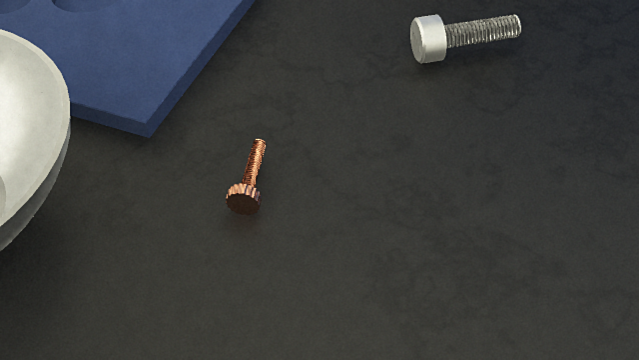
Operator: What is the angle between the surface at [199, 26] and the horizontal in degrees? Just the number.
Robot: 0
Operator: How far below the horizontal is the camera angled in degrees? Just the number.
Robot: 48
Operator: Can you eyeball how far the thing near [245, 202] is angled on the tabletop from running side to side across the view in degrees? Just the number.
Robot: 81
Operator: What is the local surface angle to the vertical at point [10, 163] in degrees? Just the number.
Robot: 52
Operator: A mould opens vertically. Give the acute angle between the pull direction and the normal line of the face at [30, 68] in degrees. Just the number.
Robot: 66
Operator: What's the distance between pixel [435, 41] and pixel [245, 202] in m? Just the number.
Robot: 0.128
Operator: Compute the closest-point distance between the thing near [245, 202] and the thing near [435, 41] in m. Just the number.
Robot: 0.093
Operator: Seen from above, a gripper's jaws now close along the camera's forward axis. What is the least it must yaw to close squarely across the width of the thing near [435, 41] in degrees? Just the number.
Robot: 12
